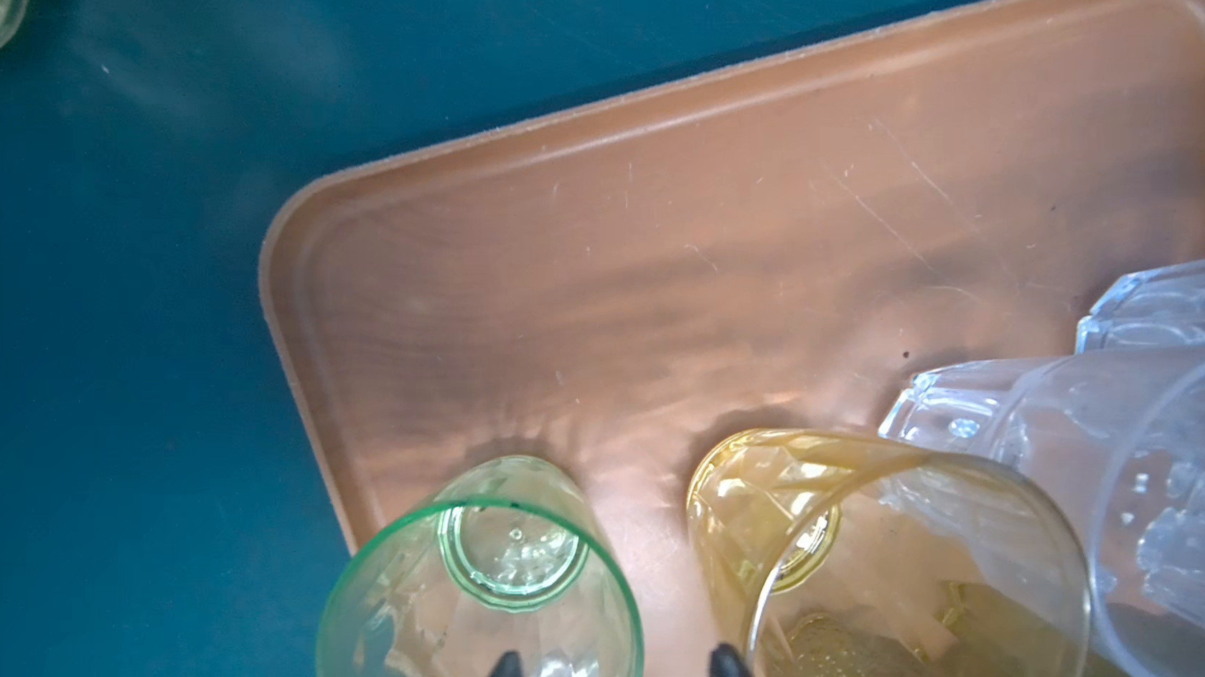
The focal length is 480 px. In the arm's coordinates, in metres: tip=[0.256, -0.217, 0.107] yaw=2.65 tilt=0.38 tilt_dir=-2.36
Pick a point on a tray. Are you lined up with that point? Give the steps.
Tray: at (639, 274)
Spot straight below the gripper: (581, 513)
Error right in the picture ≈ 0.022 m
Error up in the picture ≈ 0.083 m
Picture right, in the arm's axes = (cos(yaw), sin(yaw)) = (cos(2.65), sin(2.65)) = (-0.882, 0.472)
Picture up, in the arm's axes = (-sin(yaw), cos(yaw)) = (-0.472, -0.882)
Move = error right · picture right + error up · picture up = 0.022 · (-0.882, 0.472) + 0.083 · (-0.472, -0.882) = (-0.059, -0.063) m
Target = tip + move = (0.256, -0.217) + (-0.059, -0.063) = (0.197, -0.280) m
Length of the move = √((-0.059)² + (-0.063)²) = 0.086 m
Lined up (within 0.02 m)? 0.086 ≥ 0.02, so no
